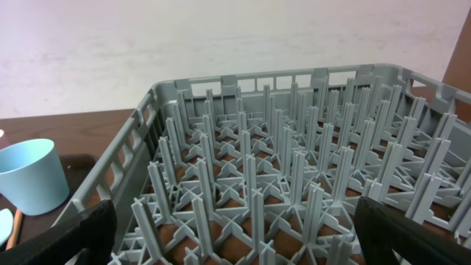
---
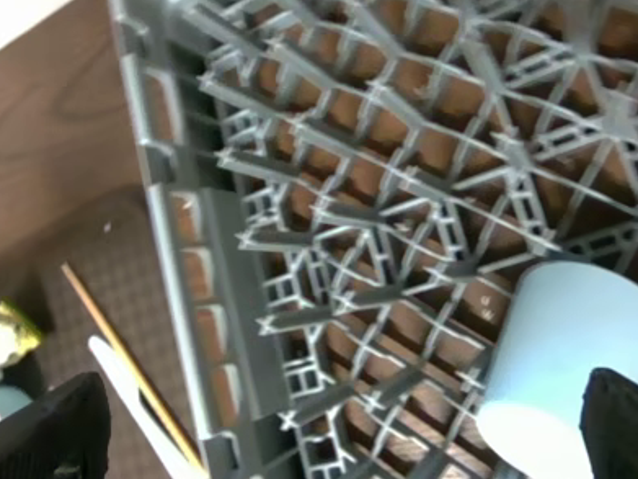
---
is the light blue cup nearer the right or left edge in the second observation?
right
